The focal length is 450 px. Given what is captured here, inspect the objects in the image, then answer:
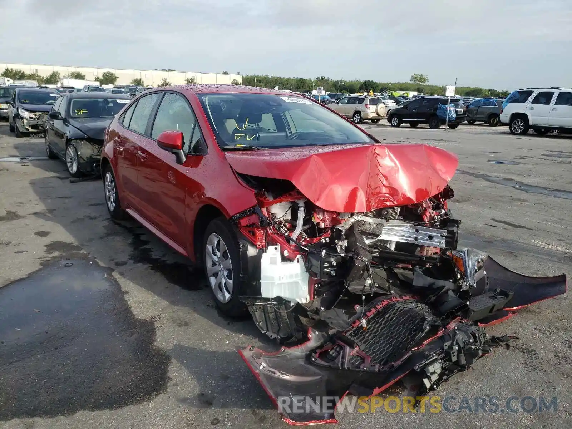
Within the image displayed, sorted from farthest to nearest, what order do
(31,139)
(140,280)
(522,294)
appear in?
(31,139) > (140,280) > (522,294)

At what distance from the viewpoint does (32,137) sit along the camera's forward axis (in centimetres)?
1655

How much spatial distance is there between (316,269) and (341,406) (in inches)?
33.8

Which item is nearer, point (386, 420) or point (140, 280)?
point (386, 420)

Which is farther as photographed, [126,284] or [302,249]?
[126,284]

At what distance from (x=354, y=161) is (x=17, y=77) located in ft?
280

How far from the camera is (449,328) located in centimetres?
287

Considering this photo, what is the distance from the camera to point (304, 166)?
9.66 feet

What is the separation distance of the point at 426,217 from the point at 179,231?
2.22 metres

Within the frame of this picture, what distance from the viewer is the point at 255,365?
271cm

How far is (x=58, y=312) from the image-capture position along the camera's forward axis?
12.6ft

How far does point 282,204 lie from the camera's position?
3.28 m

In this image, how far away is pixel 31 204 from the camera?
7281 mm

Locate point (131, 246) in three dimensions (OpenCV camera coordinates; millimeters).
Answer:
(-1844, 382, 5387)

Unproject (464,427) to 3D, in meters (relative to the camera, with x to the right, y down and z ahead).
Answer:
(1.00, 1.20, 2.54)

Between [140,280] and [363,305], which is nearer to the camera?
[363,305]

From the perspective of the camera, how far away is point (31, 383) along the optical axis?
2893mm

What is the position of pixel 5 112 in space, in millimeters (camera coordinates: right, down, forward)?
(-13923, -5043, 22344)

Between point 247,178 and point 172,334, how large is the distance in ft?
4.38

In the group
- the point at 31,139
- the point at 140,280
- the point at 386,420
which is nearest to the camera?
the point at 386,420

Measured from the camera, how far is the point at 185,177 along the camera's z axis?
12.9 ft

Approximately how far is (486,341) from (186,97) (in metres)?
3.33

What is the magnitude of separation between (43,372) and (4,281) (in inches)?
71.8
